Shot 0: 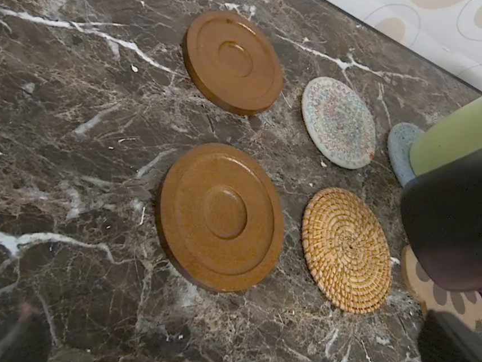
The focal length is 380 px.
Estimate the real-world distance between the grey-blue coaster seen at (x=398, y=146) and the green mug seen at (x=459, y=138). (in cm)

7.2cm

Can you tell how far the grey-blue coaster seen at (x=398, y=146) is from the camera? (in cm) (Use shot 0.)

46.1cm

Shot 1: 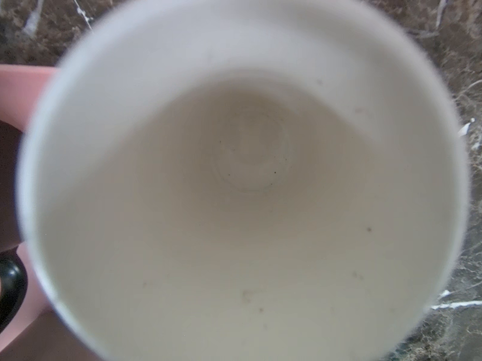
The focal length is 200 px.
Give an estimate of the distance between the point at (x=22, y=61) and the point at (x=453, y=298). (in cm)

36.9cm

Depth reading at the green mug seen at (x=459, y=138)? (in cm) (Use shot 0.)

40.0cm

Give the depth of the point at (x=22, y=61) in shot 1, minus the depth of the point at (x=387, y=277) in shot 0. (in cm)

-25.2cm

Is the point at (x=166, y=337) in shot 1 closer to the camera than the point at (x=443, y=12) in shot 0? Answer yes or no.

yes

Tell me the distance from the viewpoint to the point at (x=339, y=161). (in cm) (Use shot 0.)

39.6cm

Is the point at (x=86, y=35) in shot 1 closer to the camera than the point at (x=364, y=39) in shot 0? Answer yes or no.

yes

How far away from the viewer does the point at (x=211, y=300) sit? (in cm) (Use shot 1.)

7.3cm

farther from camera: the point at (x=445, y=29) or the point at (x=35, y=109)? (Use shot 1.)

the point at (x=35, y=109)

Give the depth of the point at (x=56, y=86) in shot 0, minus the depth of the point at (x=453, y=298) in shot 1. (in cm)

10.6cm

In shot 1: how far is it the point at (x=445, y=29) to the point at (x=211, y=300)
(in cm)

18.8cm

